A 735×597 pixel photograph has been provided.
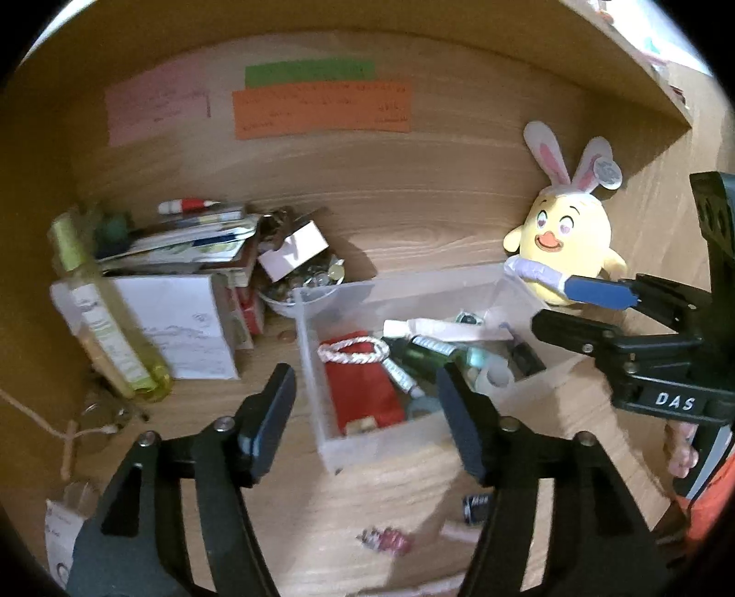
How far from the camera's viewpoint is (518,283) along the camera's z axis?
0.302m

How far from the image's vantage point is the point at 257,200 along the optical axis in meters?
0.314

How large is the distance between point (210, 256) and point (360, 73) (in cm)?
25.3

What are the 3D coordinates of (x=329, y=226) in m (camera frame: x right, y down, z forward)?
(-0.049, -0.092, 0.360)

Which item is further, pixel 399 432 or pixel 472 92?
pixel 472 92

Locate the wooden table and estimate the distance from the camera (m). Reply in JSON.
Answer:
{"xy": [285, 495], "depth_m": 0.184}

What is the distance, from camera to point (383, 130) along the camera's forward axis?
29.5 cm

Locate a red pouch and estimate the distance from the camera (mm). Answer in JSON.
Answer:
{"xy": [362, 391], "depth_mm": 241}

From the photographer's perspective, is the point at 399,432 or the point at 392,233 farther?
the point at 392,233

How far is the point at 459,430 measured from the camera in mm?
85

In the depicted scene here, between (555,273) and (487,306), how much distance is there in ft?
0.348

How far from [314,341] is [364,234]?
0.165 m

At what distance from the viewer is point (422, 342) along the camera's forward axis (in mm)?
281

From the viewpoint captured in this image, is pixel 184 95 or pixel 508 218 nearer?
pixel 184 95

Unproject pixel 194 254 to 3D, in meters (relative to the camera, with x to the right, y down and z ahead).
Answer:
(-0.153, -0.038, 0.214)

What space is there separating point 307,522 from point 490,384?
20.4cm

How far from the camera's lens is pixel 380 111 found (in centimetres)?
27.9

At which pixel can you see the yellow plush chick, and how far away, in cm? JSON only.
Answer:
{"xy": [570, 239], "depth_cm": 30.0}

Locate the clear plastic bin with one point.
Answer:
[321,413]

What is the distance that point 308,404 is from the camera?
0.843 ft

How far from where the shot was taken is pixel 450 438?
0.230 m
